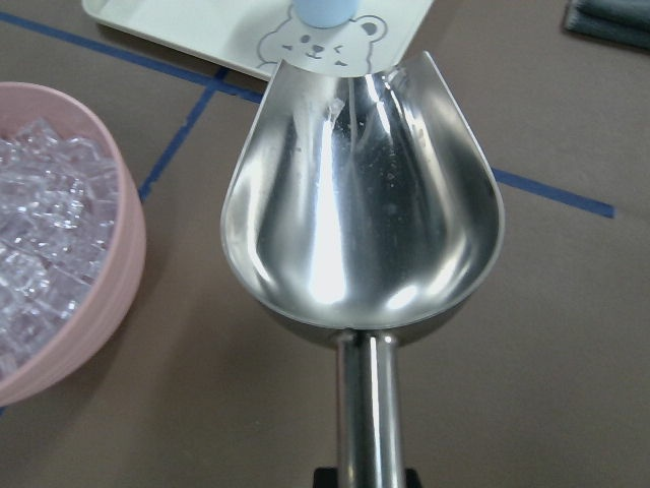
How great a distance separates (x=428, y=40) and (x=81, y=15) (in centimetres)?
32.7

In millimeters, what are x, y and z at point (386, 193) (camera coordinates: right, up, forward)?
(26, 21, 202)

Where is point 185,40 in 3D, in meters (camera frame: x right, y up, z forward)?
(-0.126, 0.181, 0.419)

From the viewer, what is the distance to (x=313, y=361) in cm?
30.1

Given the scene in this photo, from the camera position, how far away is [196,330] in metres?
0.32

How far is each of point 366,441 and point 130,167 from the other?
1.076 feet

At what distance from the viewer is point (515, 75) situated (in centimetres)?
37.3

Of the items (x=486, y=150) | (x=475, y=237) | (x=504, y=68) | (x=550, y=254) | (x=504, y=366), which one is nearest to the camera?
(x=475, y=237)

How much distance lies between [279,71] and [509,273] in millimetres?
199

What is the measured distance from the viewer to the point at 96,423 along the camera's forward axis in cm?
29.8

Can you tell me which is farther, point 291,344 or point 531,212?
point 531,212

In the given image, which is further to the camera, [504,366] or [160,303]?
[160,303]

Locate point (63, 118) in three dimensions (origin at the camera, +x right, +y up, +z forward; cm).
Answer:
(-16.8, 7.9, 30.1)

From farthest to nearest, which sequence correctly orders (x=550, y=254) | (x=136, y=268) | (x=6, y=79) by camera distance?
(x=6, y=79), (x=550, y=254), (x=136, y=268)

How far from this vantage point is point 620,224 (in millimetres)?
319

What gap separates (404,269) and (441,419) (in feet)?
0.45

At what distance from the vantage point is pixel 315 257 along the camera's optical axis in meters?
0.19

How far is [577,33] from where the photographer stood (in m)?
0.38

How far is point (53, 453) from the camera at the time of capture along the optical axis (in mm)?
293

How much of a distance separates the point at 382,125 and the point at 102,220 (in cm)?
18.5

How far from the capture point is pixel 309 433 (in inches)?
11.21

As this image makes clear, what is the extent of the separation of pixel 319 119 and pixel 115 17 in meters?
0.33

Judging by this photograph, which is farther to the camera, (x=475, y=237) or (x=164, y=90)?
(x=164, y=90)
